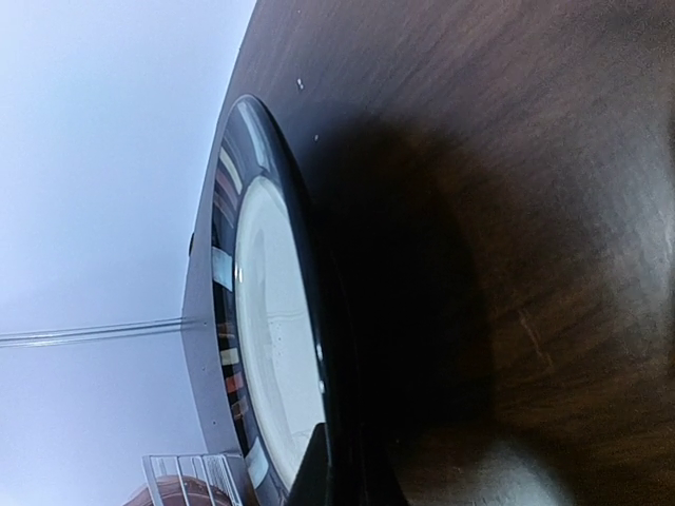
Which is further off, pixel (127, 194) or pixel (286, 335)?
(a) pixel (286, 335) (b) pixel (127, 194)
(b)

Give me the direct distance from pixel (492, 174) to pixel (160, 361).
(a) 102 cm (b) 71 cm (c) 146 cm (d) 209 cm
(a)

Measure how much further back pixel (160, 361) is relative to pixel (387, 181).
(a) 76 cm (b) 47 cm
(a)

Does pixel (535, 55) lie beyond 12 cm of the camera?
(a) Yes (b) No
(b)

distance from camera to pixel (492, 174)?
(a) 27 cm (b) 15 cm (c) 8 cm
(c)

